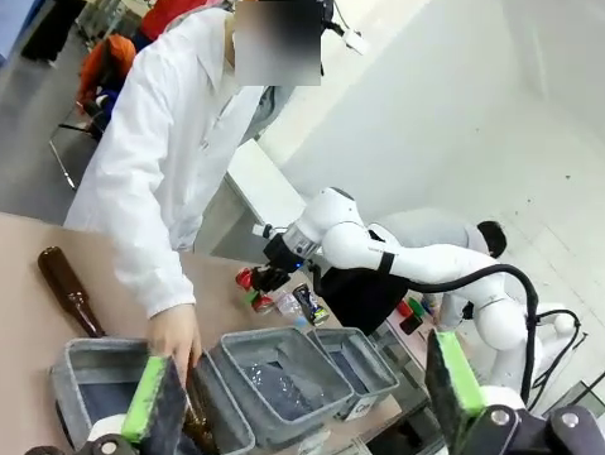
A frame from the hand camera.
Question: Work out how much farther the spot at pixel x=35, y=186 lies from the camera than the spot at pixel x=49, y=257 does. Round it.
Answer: 1.2 meters.

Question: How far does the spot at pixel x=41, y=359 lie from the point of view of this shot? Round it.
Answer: I'd estimate 0.5 meters.

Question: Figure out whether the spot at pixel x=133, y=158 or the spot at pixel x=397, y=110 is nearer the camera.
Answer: Closer: the spot at pixel x=133, y=158

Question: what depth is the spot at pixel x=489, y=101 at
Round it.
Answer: Approximately 3.0 meters.

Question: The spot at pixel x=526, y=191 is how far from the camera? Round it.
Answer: About 3.0 meters from the camera.

